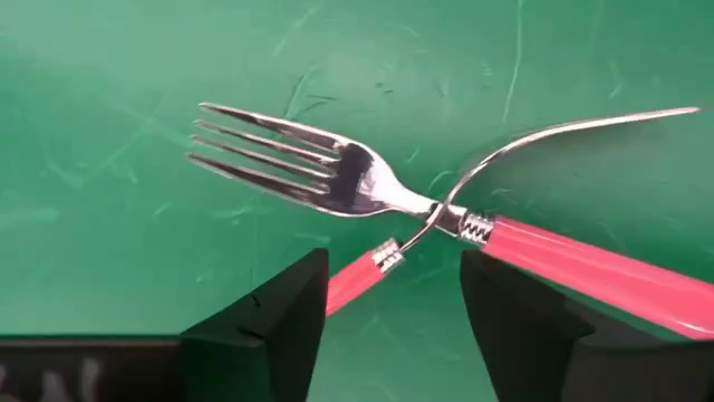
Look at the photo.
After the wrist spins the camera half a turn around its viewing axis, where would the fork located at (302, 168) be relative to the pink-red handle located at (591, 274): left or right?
right
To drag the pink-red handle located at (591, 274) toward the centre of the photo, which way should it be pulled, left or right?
left
